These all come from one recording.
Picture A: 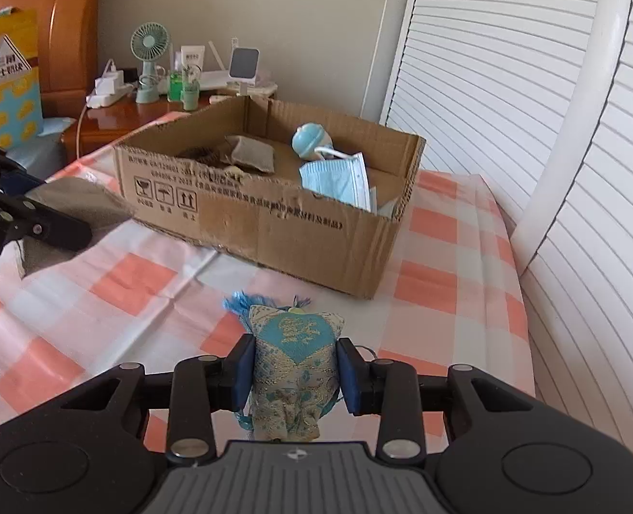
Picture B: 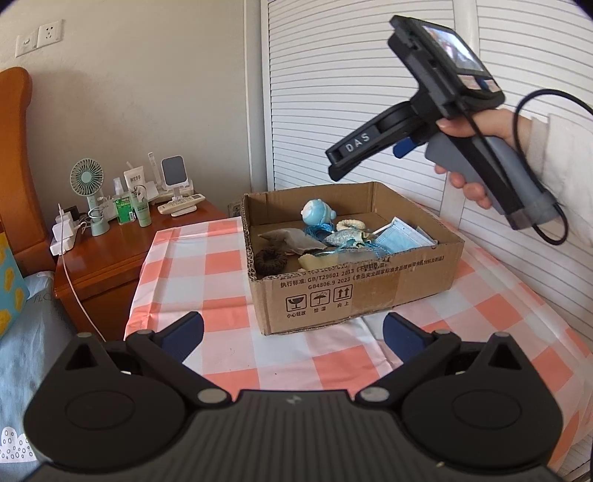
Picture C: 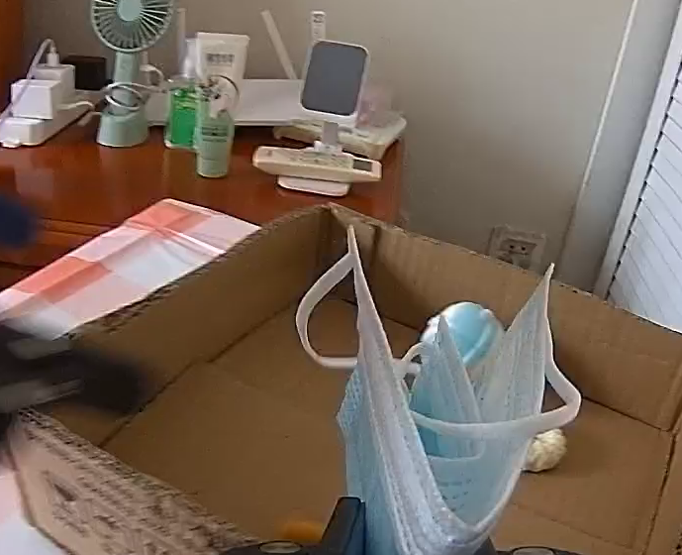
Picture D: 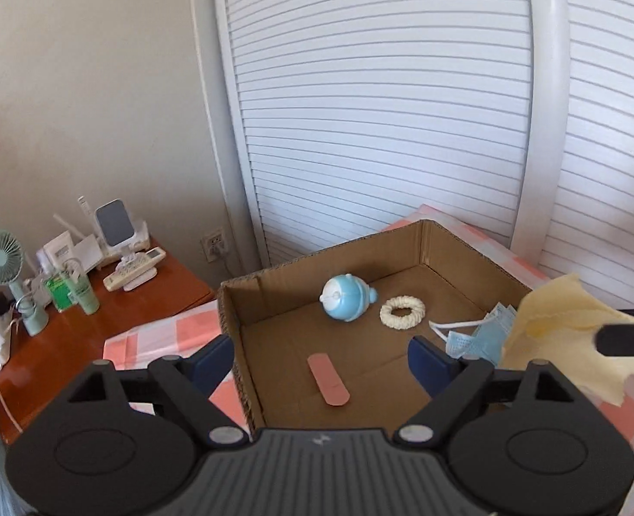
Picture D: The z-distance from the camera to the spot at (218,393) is 28.3 cm.
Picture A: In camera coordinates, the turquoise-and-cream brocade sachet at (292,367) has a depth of 12.0 cm.
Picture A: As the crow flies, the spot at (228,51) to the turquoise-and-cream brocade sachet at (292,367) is 104.3 cm.
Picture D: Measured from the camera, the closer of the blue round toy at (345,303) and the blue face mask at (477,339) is the blue face mask.
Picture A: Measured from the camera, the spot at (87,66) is 69.1 cm away.
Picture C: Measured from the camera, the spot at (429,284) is 43.5 cm away.
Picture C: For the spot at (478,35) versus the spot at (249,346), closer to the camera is the spot at (249,346).
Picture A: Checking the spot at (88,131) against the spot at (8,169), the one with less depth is the spot at (8,169).
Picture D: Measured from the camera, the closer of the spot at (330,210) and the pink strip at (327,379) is the pink strip at (327,379).
